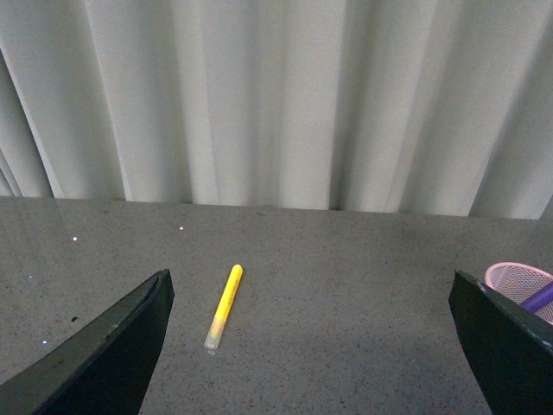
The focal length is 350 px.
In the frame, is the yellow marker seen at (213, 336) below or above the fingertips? Below
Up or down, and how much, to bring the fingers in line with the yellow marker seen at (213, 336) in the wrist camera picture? Down by 0.257 meters
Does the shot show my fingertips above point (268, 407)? Yes
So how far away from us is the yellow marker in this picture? 0.401 meters
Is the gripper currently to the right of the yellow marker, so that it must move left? Yes
